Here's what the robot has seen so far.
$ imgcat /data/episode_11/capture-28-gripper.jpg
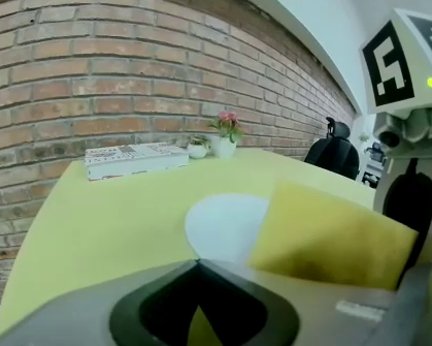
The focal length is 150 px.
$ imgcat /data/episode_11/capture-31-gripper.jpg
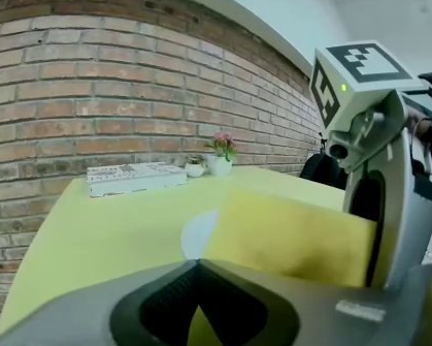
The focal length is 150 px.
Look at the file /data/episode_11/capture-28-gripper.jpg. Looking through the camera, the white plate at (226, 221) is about 18.8 centimetres away.
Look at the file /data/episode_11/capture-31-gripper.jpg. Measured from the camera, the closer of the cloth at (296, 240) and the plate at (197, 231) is the cloth.
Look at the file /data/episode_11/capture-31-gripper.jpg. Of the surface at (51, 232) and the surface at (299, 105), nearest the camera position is the surface at (51, 232).
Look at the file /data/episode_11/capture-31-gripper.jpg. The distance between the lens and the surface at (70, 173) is 35.1 centimetres.
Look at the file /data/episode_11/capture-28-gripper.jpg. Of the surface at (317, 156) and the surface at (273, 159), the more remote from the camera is the surface at (317, 156).
